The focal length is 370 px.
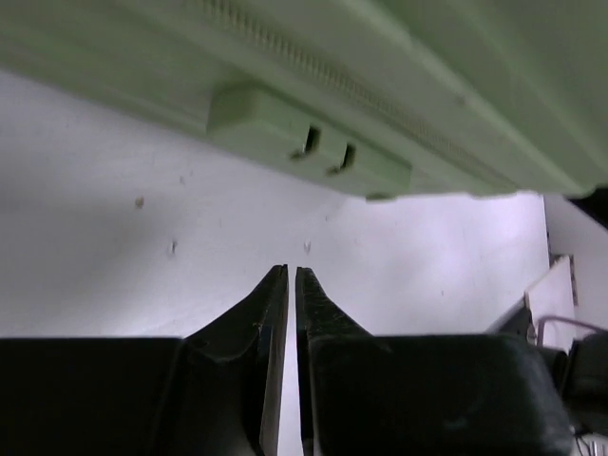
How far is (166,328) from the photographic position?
18.5 centimetres

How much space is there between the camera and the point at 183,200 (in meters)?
0.19

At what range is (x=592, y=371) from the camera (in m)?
0.34

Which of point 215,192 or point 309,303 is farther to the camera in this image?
point 215,192

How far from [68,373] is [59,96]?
165 mm

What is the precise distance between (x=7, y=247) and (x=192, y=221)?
0.08 metres

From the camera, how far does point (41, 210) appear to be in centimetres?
15.2

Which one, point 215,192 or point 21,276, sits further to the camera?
point 215,192

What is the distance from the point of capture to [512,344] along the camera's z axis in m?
0.04

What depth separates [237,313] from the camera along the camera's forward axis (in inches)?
3.75

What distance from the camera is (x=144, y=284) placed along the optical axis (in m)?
0.18

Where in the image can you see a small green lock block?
(308, 142)

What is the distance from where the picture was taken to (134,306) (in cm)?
17.5

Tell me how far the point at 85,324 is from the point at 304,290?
0.363ft

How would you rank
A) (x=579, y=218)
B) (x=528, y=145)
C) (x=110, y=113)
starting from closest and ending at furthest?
(x=528, y=145)
(x=110, y=113)
(x=579, y=218)

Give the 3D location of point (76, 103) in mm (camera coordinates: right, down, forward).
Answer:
(-100, -57, 160)

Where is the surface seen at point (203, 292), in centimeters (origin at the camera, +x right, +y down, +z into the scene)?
(-5.5, 3.1, 19.8)

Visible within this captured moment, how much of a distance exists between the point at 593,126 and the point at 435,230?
235mm
